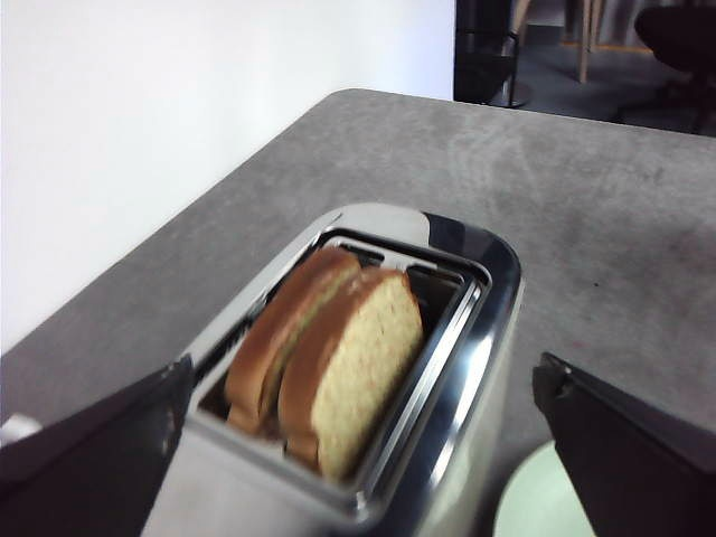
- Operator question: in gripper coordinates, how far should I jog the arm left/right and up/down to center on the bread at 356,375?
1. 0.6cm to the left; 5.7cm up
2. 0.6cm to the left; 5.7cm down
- 2. 0.6cm to the left; 5.7cm down
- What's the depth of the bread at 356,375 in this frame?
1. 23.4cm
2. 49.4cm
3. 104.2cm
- 1. 23.4cm
